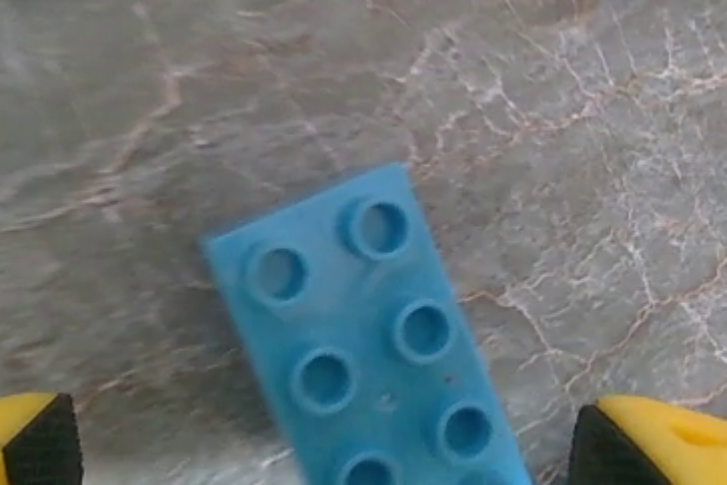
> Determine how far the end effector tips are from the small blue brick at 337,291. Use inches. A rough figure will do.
about 1 inch
